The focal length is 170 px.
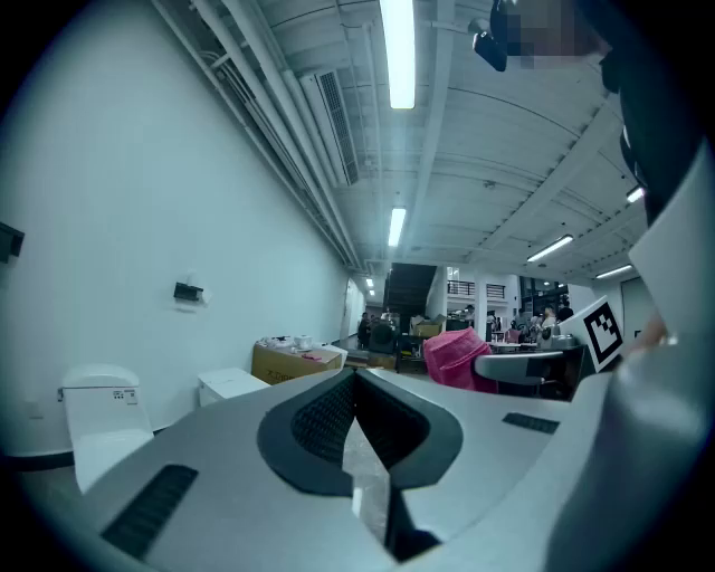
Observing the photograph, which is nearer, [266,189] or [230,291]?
[230,291]

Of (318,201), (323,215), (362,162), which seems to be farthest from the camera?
(323,215)

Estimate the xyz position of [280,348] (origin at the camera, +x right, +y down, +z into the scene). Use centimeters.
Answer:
(-74.2, 62.8, 160.7)

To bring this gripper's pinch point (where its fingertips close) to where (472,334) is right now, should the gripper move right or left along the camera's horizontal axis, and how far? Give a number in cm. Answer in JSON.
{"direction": "right", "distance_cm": 13.6}

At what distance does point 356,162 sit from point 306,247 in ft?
4.529

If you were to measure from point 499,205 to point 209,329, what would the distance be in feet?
12.081

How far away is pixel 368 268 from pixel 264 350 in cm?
352.6

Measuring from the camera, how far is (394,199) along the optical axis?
229.9 cm

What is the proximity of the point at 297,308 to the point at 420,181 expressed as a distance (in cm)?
233.6

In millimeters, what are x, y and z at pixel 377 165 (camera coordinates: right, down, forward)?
(284, -1449, 1757)

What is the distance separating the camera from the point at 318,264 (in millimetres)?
2959

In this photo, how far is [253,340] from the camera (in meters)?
1.516

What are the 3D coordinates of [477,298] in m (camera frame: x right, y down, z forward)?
(2.988, 0.285, 3.532)

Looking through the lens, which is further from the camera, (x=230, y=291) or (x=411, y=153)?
(x=411, y=153)

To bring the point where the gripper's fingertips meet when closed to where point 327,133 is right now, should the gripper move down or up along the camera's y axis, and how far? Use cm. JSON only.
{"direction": "up", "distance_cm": 145.8}

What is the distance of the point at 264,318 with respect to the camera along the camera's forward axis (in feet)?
5.508

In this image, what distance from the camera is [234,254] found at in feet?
4.035

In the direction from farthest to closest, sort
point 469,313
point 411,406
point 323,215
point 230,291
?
point 469,313
point 323,215
point 230,291
point 411,406

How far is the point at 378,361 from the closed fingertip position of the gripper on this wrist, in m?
3.942

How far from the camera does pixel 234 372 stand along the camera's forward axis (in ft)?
3.592

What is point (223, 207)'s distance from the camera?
3.439ft

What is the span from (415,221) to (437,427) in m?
2.882

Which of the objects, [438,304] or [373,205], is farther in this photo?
[438,304]

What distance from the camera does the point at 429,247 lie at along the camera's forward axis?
3535 mm

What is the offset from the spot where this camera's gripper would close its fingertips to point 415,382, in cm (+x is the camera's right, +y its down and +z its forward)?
(2.8, 0.2, -2.3)

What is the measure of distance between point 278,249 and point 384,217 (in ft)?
5.845

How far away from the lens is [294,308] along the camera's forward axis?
2.282 metres
